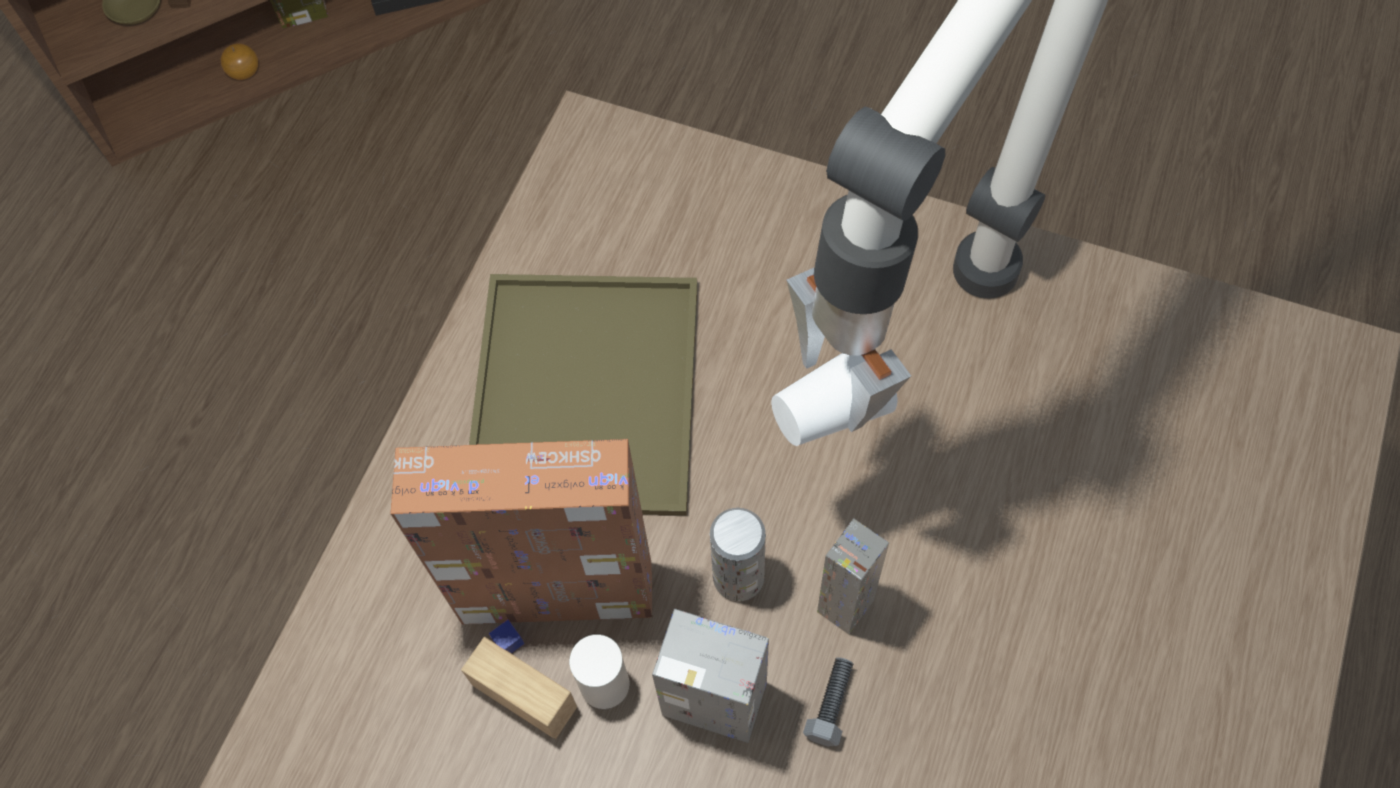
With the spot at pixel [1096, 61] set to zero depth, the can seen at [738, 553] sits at -134 centimeters.
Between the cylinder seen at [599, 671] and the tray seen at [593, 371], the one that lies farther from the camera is the tray.
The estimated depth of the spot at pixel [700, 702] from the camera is 125 centimeters.
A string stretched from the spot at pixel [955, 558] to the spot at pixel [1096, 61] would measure 154 centimeters.
